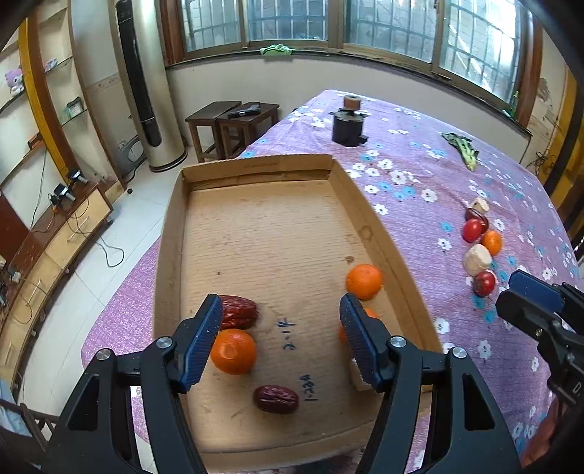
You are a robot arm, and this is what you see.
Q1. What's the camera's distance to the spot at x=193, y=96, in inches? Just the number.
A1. 58.8

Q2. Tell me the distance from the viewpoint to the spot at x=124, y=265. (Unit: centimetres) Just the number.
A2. 112.1

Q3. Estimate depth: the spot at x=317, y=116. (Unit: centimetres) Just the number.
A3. 45.8

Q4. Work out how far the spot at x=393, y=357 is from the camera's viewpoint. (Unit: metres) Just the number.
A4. 0.068

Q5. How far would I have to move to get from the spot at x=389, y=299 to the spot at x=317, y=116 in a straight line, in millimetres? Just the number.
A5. 430

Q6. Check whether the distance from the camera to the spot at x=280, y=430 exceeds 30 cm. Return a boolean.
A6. false

